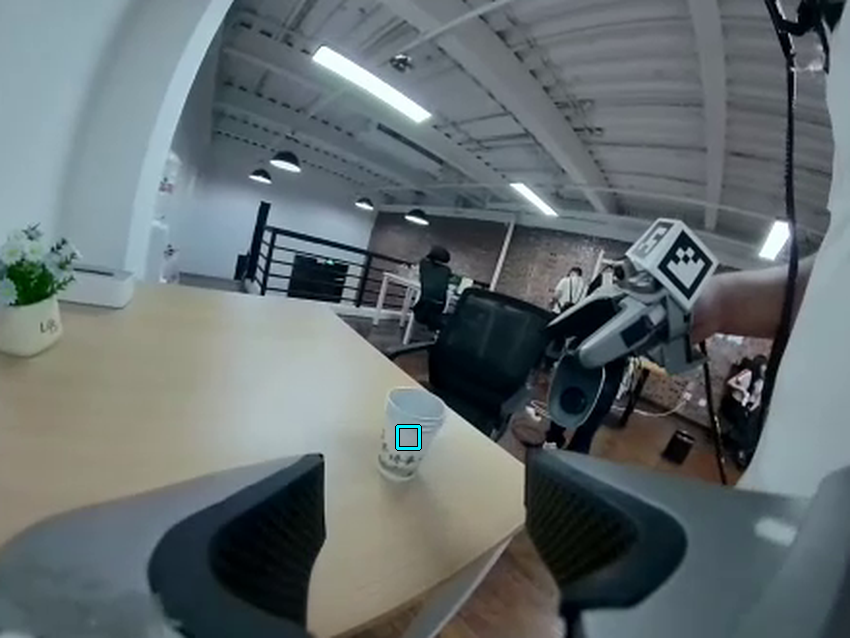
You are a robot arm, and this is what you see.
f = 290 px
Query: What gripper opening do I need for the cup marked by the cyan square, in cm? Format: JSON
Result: {"estimate_cm": 6.3}
